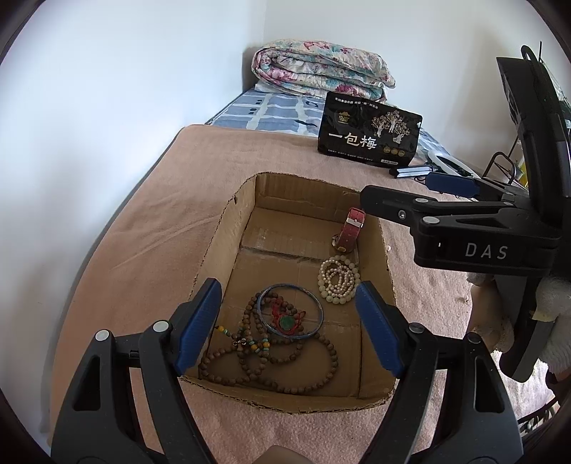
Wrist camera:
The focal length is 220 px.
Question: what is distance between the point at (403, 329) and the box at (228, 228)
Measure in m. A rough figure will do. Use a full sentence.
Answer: The estimated distance from the box at (228, 228) to the point at (403, 329) is 0.21 m.

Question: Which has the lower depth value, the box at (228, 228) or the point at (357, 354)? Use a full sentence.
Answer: For the box at (228, 228) versus the point at (357, 354), closer to the camera is the point at (357, 354).

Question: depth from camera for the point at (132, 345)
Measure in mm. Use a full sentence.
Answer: In camera coordinates, the point at (132, 345) has a depth of 62 mm.

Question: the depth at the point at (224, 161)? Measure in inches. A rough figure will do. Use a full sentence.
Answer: The range from the camera to the point at (224, 161) is 17 in.

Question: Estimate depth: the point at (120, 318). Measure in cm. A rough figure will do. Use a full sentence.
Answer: From the viewpoint of this photo, the point at (120, 318) is 18 cm away.

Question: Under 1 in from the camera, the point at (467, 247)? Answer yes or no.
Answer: No

